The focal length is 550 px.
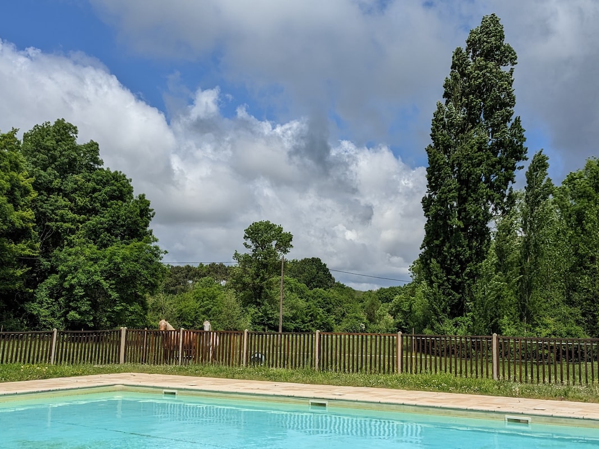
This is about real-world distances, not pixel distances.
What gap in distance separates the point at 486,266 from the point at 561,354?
10.5 m

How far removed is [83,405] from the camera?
1062 cm

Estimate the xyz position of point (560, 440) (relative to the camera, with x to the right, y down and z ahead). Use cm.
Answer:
(367, 303, 756)

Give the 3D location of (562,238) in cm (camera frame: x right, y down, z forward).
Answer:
(1225, 64, 2509)

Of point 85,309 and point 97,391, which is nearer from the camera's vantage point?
point 97,391

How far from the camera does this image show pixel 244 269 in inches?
1859

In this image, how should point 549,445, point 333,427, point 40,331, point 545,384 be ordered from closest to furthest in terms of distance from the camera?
point 549,445, point 333,427, point 545,384, point 40,331

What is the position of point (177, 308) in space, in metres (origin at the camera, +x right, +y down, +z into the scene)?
(-11.44, 7.90, 51.61)

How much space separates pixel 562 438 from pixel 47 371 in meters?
12.2

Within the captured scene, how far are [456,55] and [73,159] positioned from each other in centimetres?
2167

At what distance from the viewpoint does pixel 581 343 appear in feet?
37.5

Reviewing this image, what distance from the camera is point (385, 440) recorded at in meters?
7.65

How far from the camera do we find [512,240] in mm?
22267

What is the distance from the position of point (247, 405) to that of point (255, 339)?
4.38 meters

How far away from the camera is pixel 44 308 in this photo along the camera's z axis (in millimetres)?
28798

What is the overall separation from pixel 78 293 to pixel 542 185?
22.8m

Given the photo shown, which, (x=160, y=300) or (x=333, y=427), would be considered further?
(x=160, y=300)

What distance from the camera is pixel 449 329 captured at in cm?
2224

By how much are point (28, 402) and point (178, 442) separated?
15.5ft

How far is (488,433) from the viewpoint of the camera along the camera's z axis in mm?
8043

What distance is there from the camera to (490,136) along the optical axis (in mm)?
23638

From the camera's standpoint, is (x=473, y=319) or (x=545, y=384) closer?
(x=545, y=384)

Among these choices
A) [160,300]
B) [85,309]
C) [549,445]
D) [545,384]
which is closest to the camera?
[549,445]
